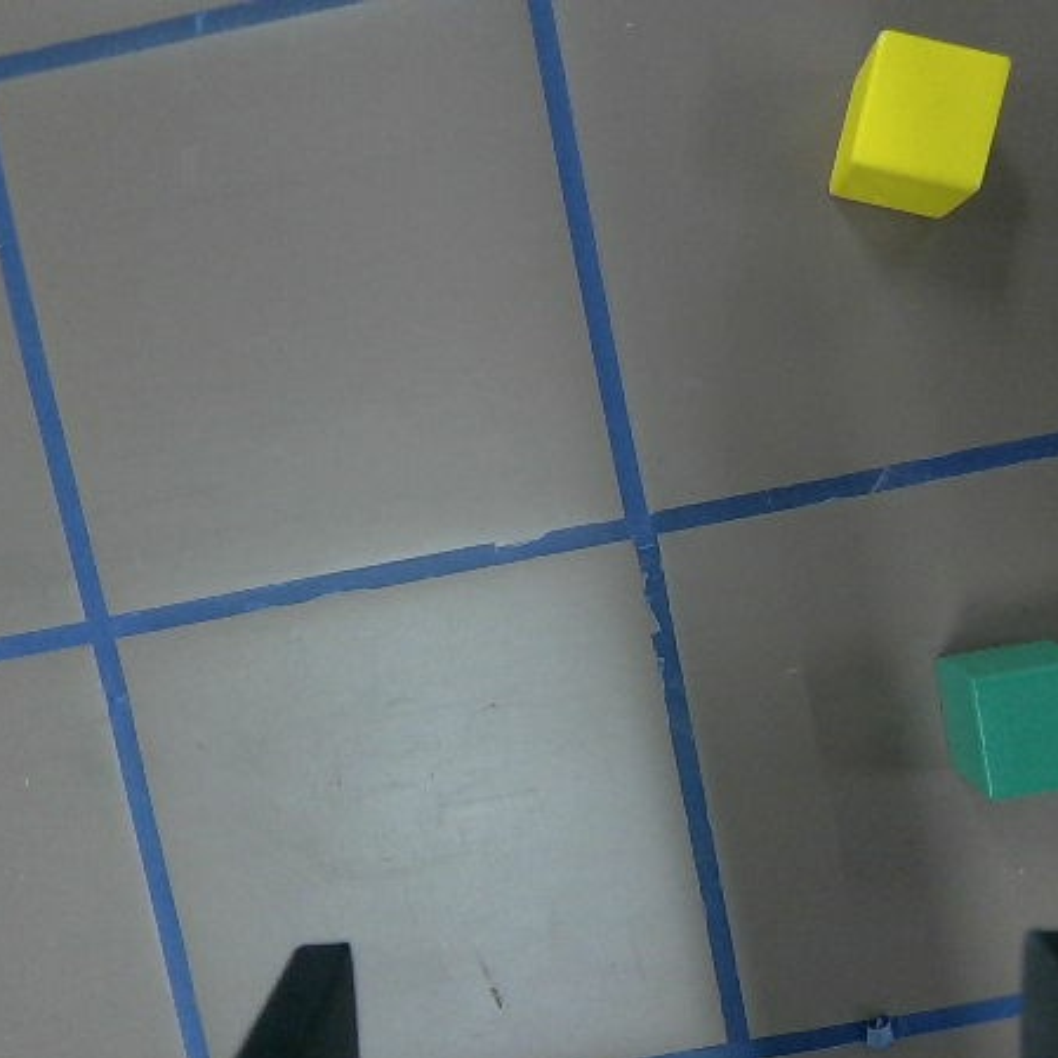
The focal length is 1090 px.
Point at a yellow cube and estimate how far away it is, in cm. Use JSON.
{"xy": [927, 95], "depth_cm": 39.8}
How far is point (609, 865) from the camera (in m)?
0.481
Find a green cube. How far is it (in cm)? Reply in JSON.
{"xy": [1026, 719], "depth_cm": 42.2}
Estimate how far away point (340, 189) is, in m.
0.456
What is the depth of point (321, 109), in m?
0.452
